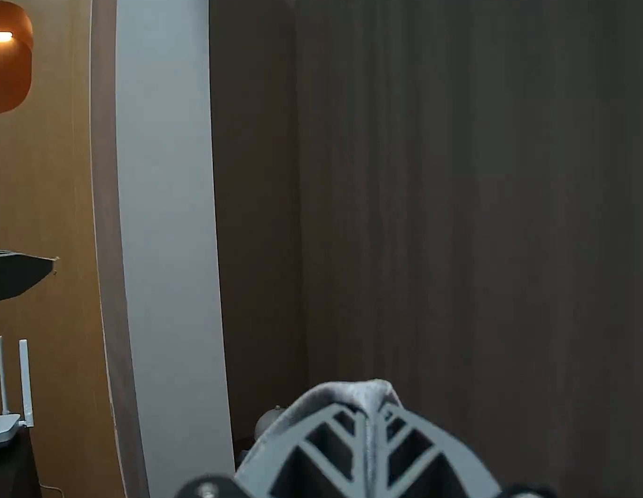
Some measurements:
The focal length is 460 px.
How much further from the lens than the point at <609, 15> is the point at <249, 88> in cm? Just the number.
114.1
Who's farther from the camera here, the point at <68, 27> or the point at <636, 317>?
point at <68, 27>
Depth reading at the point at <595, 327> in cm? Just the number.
93.5
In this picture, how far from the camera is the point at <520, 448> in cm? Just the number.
108.2
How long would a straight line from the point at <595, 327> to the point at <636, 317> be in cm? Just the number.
9.9
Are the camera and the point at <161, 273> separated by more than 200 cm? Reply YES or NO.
NO.
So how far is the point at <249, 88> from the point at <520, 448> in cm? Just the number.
177.2
